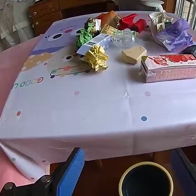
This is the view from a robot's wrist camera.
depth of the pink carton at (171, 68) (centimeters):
23
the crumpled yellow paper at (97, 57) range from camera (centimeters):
28
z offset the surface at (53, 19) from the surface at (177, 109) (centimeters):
123
